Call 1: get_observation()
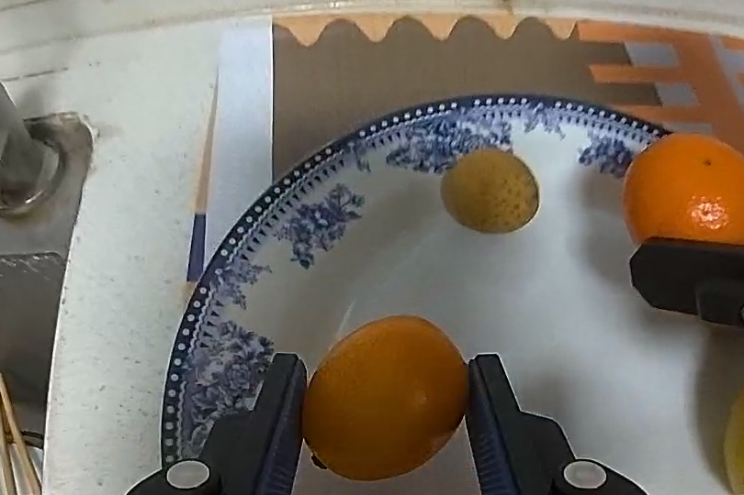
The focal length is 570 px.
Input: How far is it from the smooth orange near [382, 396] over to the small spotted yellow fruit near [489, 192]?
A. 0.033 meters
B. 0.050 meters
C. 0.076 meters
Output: C. 0.076 meters
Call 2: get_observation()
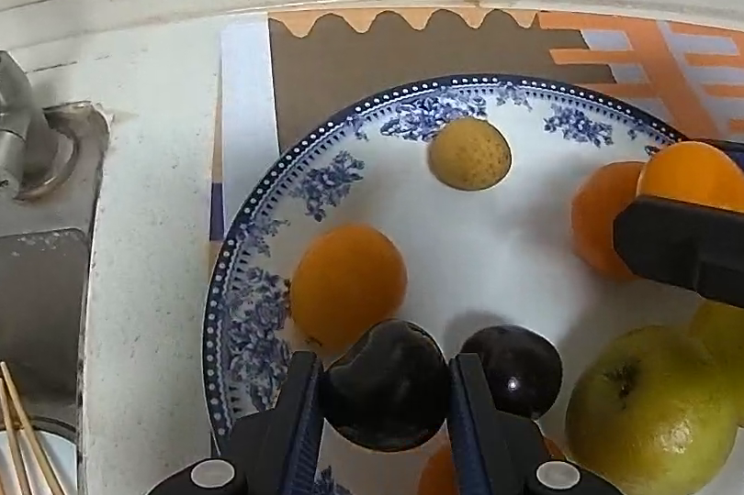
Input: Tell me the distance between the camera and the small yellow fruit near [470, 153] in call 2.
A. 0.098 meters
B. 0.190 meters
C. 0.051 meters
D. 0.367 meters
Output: B. 0.190 meters
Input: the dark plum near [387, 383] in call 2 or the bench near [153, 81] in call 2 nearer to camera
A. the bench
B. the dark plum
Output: B. the dark plum
